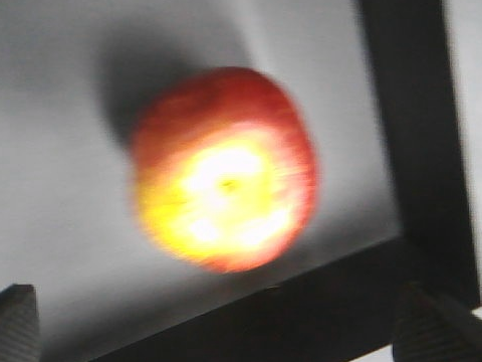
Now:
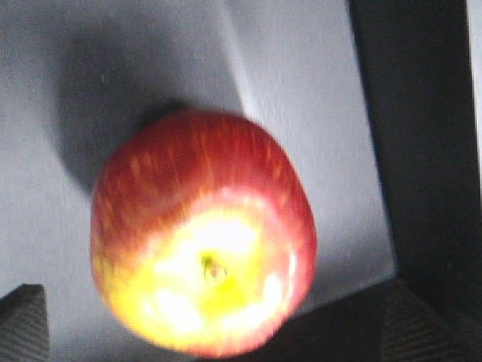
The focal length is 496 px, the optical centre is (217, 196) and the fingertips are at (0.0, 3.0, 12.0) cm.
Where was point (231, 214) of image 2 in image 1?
[243, 142]
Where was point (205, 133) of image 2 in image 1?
[221, 79]
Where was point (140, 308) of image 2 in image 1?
[169, 221]
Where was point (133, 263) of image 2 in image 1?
[164, 182]
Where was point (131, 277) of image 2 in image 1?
[162, 194]
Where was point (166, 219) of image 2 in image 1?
[190, 147]
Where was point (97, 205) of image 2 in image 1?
[135, 141]
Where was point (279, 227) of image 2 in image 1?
[283, 153]
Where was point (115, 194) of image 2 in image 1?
[150, 129]
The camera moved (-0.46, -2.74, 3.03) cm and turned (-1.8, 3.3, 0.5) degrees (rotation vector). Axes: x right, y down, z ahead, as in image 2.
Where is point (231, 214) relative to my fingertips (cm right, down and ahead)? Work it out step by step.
Same point in image 1: (243, 142)
Lens distortion: small
Without the rotation = (243, 142) rotated by (1.8, -3.3, -0.5) degrees = (214, 126)
Parallax in y = 126 - 214 = -88 px
Pixels from centre = 126 - 196 = -70 px
Depth = (focal length * move down - pixels from centre * move ahead) / parallax = (496 * (-2.74) - (-70) * 3.03) / (-88) = (-1359.04 - (-212.1)) / (-88) = -1146.94 / (-88) = 13.0 cm
Right of the camera = (x - centre x) * depth / focal length = (231 - 217) * 13.0 / 496 = 0.4 cm
Down from the camera = (y - centre y) * depth / focal length = (214 - 196) * 13.0 / 496 = 0.5 cm
From the fingertips = (right, down, depth) - fingertips = (0.4, 0.5, 13.0) - (0.0, 3.0, 12.0) = (0.4, -2.5, 1.0) cm
Between the fingers? no
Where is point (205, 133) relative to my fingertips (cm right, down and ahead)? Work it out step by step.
Same point in image 1: (221, 79)
Lens distortion: small
Without the rotation = (221, 79) rotated by (1.8, -3.3, -0.5) degrees = (191, 62)
Parallax in y = 62 - 133 = -71 px
Pixels from centre = 62 - 196 = -134 px
Depth = (focal length * move down - pixels from centre * move ahead) / parallax = (496 * (-2.74) - (-134) * 3.03) / (-71) = (-1359.04 - (-406.02)) / (-71) = -953.02 / (-71) = 13.4 cm
Right of the camera = (x - centre x) * depth / focal length = (205 - 217) * 13.4 / 496 = -0.3 cm
Down from the camera = (y - centre y) * depth / focal length = (133 - 196) * 13.4 / 496 = -1.7 cm
From the fingertips = (right, down, depth) - fingertips = (-0.3, -1.7, 13.4) - (0.0, 3.0, 12.0) = (-0.3, -4.7, 1.4) cm
Between the fingers? no
